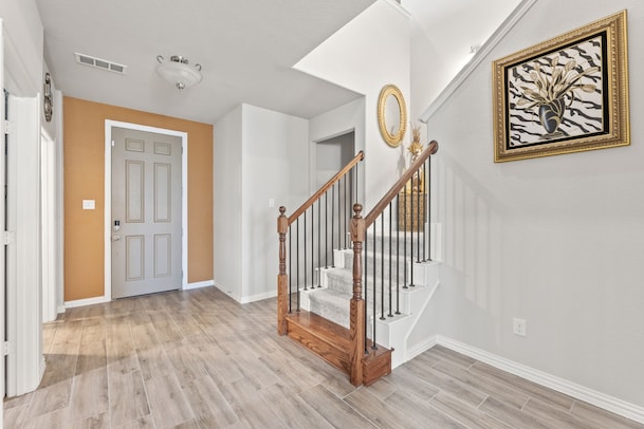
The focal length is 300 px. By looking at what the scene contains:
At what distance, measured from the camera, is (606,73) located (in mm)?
1762

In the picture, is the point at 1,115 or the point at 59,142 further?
the point at 59,142

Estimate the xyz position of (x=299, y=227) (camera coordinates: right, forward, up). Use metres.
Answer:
(-0.32, 4.25, -0.19)

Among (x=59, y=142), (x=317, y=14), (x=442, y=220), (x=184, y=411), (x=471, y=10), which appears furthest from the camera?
(x=471, y=10)

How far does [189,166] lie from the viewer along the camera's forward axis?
435 centimetres

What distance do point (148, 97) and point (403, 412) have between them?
400 centimetres

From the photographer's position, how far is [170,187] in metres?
4.19

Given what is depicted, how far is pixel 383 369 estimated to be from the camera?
2.10m

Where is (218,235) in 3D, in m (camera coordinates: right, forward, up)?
(-1.56, 4.41, -0.31)

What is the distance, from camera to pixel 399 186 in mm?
2351

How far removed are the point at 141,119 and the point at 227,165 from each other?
129cm

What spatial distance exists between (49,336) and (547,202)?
14.0ft

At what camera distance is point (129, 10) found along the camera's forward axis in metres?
1.98

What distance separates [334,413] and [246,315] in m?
1.85

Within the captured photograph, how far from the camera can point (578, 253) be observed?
1.90 meters

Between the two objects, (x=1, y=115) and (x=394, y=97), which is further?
(x=394, y=97)

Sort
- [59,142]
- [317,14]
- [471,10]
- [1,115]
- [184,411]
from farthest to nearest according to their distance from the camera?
[471,10] → [59,142] → [317,14] → [184,411] → [1,115]

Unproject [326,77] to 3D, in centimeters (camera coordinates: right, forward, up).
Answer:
(4, 306, 142)

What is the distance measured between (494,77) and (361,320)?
206 cm

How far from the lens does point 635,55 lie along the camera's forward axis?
1.69 metres

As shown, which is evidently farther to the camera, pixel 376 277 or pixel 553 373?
pixel 376 277

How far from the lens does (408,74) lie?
407 cm

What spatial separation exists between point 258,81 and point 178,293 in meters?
3.03
